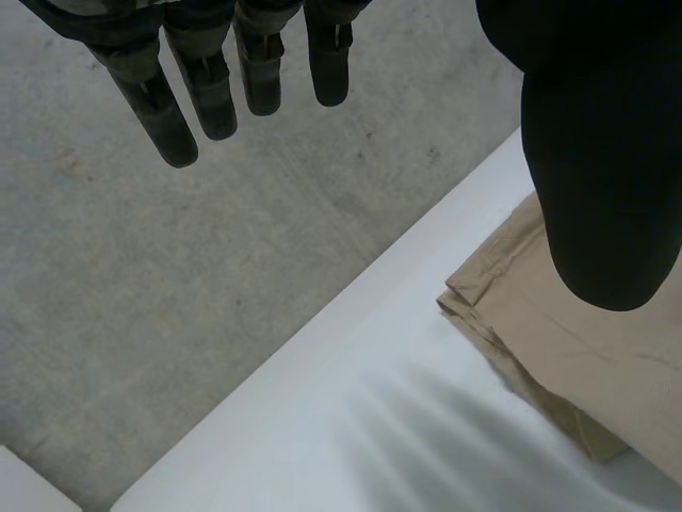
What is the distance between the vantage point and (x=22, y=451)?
1.907ft

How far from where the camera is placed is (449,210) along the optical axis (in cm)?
65.9

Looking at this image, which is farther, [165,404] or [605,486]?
[165,404]

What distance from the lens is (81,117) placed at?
1.918 ft

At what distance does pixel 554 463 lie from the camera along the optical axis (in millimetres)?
207

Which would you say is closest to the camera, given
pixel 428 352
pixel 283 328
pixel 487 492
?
pixel 487 492

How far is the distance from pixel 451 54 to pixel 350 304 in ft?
1.601

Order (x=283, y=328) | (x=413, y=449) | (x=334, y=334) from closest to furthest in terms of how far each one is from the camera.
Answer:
(x=413, y=449) → (x=334, y=334) → (x=283, y=328)

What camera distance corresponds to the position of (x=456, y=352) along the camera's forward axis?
0.335 meters

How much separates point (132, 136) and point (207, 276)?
23.1 centimetres

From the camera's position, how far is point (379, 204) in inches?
28.27

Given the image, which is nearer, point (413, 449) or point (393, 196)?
point (413, 449)

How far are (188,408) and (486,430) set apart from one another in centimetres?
52.3

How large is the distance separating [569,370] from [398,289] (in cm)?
29.4

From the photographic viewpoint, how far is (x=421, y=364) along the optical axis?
35.6cm

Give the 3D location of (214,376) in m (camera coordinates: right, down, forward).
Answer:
(-0.199, 0.182, 0.652)

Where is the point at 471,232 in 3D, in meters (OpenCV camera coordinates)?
(0.160, -0.034, 0.517)

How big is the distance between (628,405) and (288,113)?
0.600 metres

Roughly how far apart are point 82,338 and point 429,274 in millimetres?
497

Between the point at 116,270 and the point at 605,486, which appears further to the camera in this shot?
the point at 116,270

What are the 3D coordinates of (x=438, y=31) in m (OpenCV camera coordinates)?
(0.171, -0.404, 0.736)

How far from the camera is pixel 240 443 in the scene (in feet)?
1.578

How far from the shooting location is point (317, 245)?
689 mm
